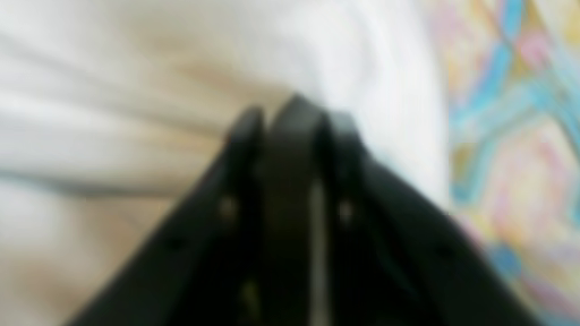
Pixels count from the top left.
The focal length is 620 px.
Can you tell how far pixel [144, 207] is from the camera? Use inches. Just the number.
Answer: 7.3
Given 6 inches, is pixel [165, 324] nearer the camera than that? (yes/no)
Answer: yes
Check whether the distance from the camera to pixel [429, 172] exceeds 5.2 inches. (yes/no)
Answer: yes
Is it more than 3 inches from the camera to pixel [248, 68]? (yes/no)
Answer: yes
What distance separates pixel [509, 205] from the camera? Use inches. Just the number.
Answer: 7.2
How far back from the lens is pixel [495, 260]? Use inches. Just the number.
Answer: 7.2
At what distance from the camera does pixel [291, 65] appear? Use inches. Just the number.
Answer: 7.0
